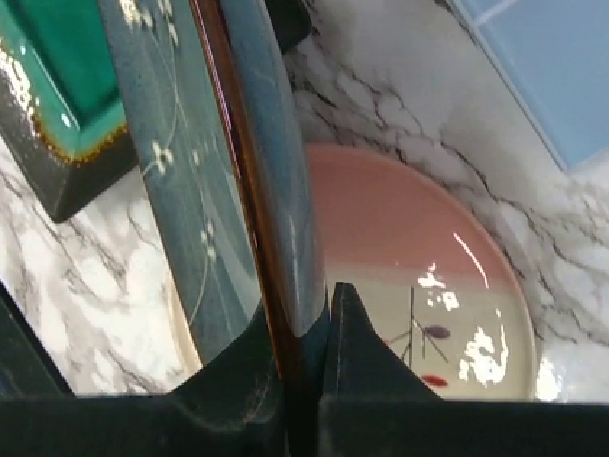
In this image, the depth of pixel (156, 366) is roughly 38.7 centimetres.
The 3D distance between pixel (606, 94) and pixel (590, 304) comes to 9.3 centimetres.
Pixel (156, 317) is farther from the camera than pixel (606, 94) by 15.5 centimetres.
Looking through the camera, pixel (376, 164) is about 26.0 centimetres away.
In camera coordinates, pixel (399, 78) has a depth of 25.9 centimetres.
